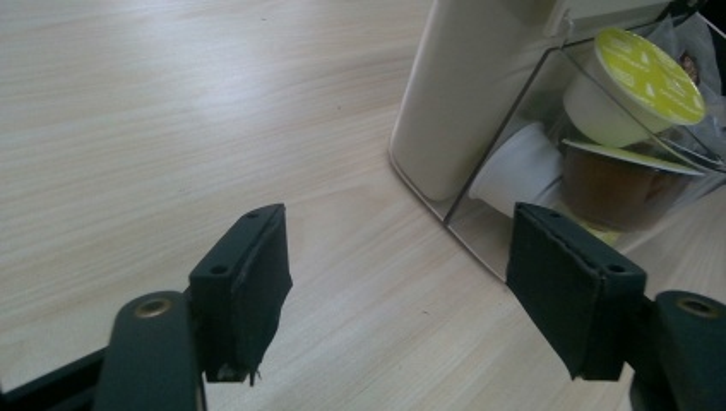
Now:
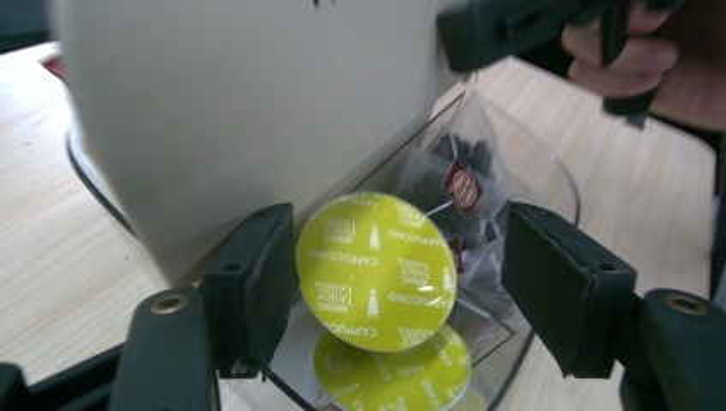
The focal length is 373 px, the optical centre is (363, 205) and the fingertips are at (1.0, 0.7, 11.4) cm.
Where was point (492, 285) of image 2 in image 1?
[711, 133]
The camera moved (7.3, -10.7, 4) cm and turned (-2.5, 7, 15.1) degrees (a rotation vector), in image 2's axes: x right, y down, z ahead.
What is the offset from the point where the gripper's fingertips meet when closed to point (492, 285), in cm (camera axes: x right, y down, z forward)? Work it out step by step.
Same point in image 1: (711, 133)
Lens distortion: small
Corrected for the turn = (711, 133) rotated by (2.5, -7, -15.1) degrees = (609, 48)
Parallax in y = 48 - 285 = -237 px
Pixels from centre = 48 - 205 = -157 px
Depth = (focal length * move down - pixels from centre * move ahead) / parallax = (373 * (-10.7) - (-157) * 4) / (-237) = (-3991.1 - (-628)) / (-237) = -3363.1 / (-237) = 14.2 cm
Right of the camera = (x - centre x) * depth / focal length = (492 - 363) * 14.2 / 373 = 4.9 cm
Down from the camera = (y - centre y) * depth / focal length = (285 - 205) * 14.2 / 373 = 3.0 cm
From the fingertips = (right, down, depth) - fingertips = (4.9, 3.0, 14.2) - (1.0, 0.7, 11.4) = (3.9, 2.3, 2.8) cm
Would closing now pinch that exact spot? no
